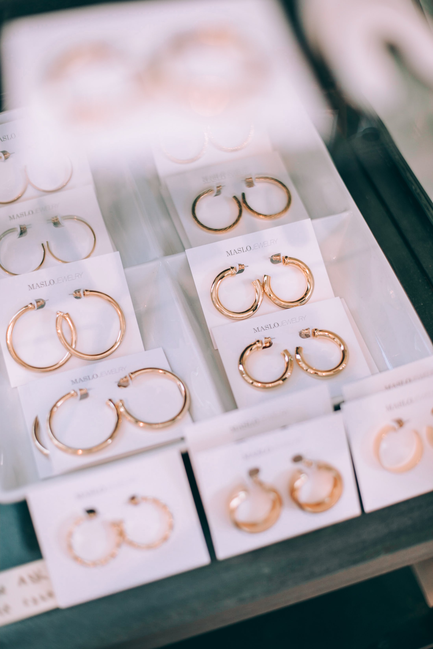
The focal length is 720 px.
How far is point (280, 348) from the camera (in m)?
0.383
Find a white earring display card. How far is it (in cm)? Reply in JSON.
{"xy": [117, 527], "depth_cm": 31.8}
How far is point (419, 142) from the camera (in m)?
0.430
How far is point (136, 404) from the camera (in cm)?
36.0
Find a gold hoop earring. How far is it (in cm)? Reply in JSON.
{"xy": [11, 342], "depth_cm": 37.4}
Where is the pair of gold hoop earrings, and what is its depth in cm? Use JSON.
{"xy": [117, 411], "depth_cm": 35.5}
